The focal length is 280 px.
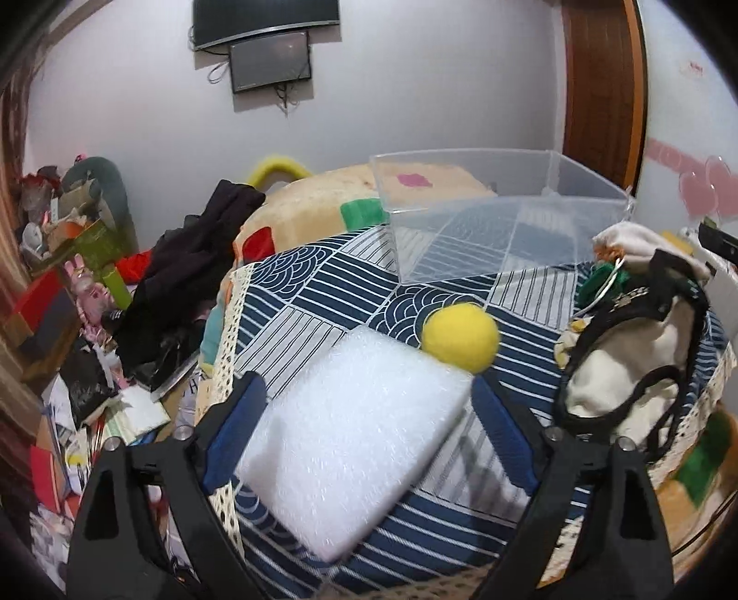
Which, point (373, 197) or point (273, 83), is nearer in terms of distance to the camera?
point (373, 197)

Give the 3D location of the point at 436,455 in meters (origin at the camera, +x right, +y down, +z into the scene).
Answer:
(0.036, 0.085, 0.135)

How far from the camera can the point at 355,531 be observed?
0.284 ft

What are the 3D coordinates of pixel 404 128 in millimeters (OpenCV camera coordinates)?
(201, -974, 1416)

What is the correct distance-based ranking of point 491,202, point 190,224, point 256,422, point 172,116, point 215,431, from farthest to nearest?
1. point 172,116
2. point 190,224
3. point 491,202
4. point 256,422
5. point 215,431

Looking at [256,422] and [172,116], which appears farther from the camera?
[172,116]

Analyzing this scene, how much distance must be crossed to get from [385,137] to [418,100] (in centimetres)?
31.2

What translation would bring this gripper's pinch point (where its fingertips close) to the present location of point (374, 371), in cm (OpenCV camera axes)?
(0.3, 0.3, 1.3)

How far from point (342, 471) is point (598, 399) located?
142 millimetres

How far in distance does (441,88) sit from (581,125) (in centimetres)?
115.5

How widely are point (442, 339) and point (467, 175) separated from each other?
0.25 meters

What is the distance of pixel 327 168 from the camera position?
143.7 cm

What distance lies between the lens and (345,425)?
12.2 centimetres

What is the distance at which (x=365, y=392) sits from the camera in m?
0.14

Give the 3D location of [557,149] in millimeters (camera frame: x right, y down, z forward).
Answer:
(1537, -1216, 1704)

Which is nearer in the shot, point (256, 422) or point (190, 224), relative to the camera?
point (256, 422)

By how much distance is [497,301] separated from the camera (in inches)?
8.35

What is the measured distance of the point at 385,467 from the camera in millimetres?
106

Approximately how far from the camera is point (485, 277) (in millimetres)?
232

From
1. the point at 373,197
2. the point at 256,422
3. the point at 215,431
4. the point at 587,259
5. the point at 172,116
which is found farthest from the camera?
the point at 172,116

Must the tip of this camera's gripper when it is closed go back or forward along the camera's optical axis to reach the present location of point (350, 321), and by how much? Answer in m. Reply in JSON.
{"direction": "forward", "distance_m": 0.082}

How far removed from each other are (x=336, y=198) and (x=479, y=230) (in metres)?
0.44

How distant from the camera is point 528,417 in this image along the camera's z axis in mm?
74

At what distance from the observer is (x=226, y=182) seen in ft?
2.48

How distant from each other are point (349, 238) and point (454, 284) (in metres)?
0.12

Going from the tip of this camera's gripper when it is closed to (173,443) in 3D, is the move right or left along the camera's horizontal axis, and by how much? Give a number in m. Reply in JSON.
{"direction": "left", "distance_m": 0.056}

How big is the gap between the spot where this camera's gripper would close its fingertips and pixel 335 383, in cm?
2.2
